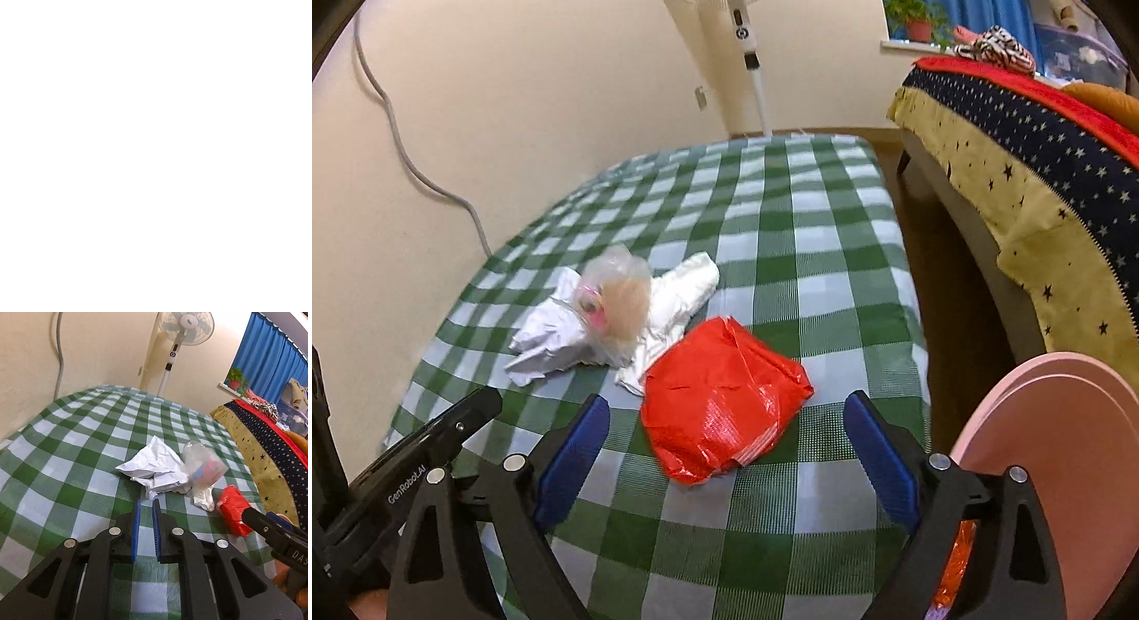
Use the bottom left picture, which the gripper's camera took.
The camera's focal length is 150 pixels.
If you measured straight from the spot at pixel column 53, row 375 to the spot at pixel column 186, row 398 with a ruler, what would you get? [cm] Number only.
140.8

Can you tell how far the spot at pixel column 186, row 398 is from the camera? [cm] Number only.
138.6

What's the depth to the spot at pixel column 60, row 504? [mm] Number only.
120

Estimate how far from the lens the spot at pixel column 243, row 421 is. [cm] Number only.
70.6

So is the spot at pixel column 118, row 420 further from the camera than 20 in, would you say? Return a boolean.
false

